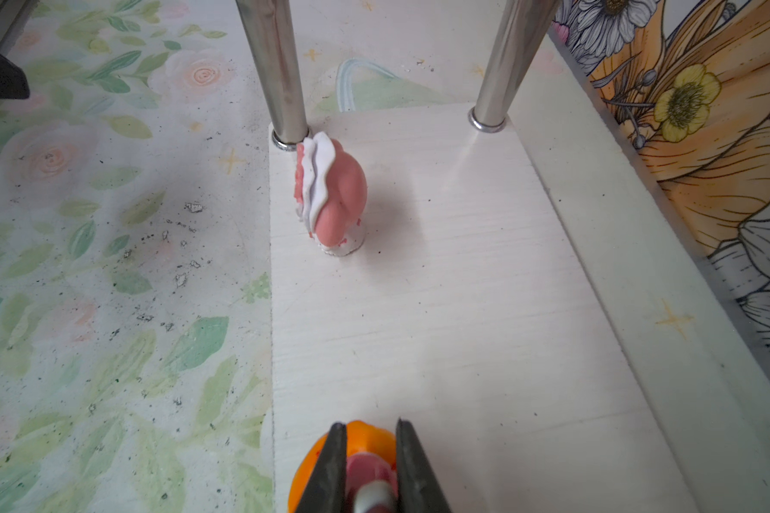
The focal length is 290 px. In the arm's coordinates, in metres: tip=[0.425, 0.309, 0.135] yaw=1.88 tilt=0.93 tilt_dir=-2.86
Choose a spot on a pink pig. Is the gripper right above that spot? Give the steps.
Pink pig: pixel (332, 186)
Where the gripper would land: (367, 439)
Offset right in the image ~ -0.017 m
Offset up in the image ~ 0.099 m
Image right, in the arm's axes = (cos(yaw), sin(yaw)) = (cos(1.88), sin(1.88)) = (-0.304, 0.953)
Image up, in the arm's axes = (-sin(yaw), cos(yaw)) = (-0.953, -0.304)
Move = offset right * image right + offset up * image up = -0.017 * (-0.304, 0.953) + 0.099 * (-0.953, -0.304) = (-0.089, -0.046) m
New position = tip + move = (0.425, 0.309) + (-0.089, -0.046) = (0.336, 0.263) m
Length of the move = sqrt((-0.089)**2 + (-0.046)**2) = 0.100 m
Lined up (within 0.02 m)? 0.100 >= 0.02, so no
